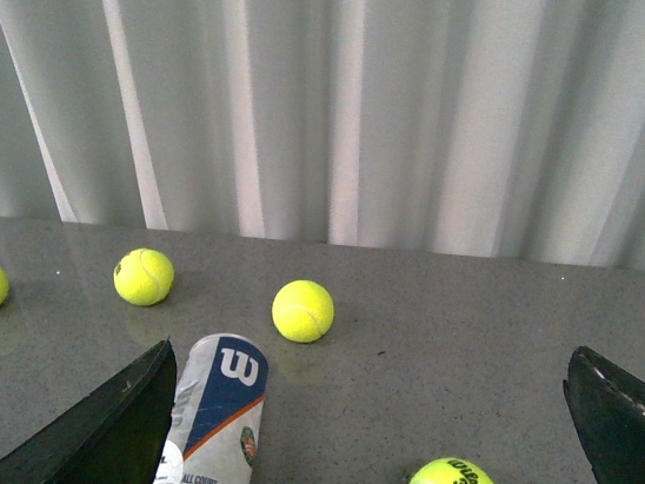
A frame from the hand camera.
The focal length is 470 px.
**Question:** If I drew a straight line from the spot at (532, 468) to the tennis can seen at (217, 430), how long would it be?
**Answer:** 26 cm

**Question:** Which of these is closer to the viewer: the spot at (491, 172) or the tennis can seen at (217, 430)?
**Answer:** the tennis can seen at (217, 430)

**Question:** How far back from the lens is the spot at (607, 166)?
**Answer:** 59 cm

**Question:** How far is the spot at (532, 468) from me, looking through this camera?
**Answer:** 38 cm

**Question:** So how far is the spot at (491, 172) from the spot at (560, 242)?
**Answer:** 15 cm

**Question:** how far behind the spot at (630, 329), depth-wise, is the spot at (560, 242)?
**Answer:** 11 cm

